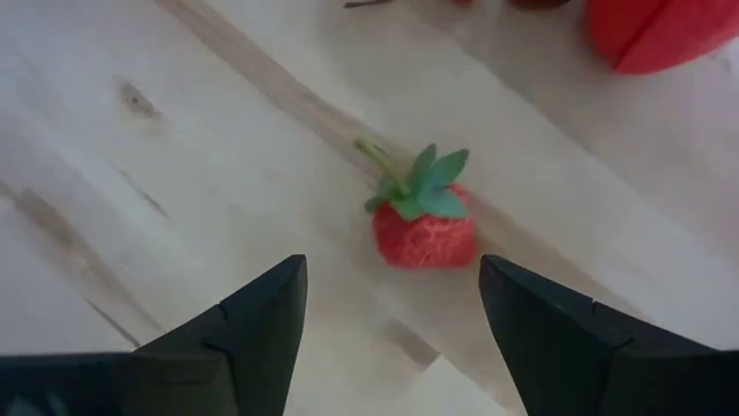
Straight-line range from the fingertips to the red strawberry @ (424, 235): 1 cm.
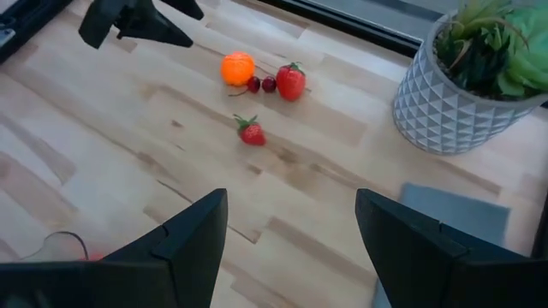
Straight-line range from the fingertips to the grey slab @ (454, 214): 30 cm.
